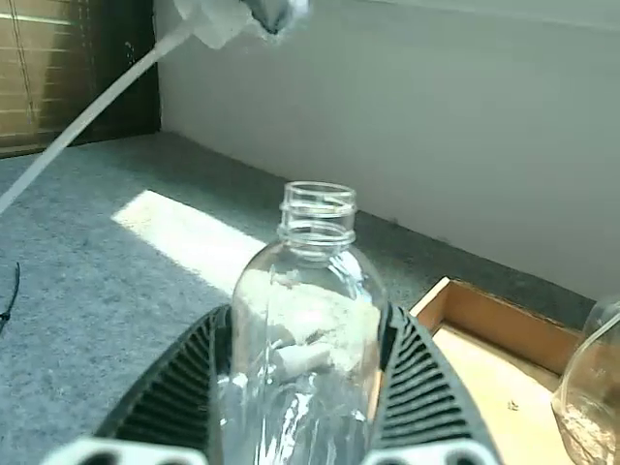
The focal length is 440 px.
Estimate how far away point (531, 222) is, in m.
0.443
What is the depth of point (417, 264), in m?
0.457
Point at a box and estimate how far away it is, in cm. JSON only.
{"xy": [509, 354], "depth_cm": 34.7}
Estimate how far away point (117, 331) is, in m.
0.326
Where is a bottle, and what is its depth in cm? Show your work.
Pixel: (308, 297)
Edges: (232, 319), (377, 330)
Size in pixels = √((377 − 232)² + (330 − 319)²) = 145 px
Real size ≈ 3.8 cm
Distance from the camera = focal length × real size ÷ size in pixels = 440 × 3.8 ÷ 145 = 11.5 cm
